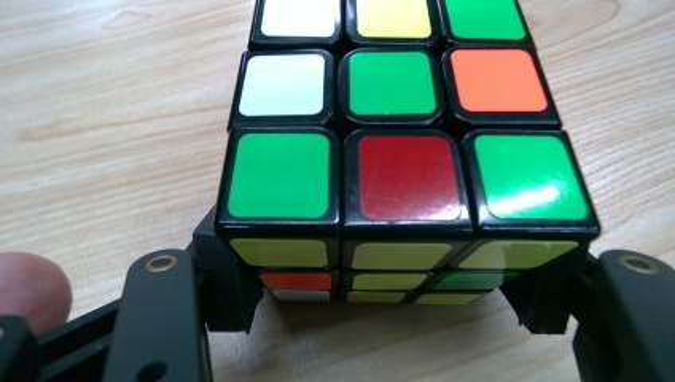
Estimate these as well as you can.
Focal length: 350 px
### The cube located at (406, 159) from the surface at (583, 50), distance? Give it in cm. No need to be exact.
14 cm.

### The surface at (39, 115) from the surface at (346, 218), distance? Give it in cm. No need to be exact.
15 cm.

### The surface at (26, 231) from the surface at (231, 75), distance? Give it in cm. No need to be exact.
9 cm.

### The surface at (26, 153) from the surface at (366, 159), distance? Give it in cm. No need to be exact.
14 cm.

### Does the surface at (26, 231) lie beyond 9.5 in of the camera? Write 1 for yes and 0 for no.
0

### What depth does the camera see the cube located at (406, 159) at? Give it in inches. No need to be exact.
2 in.

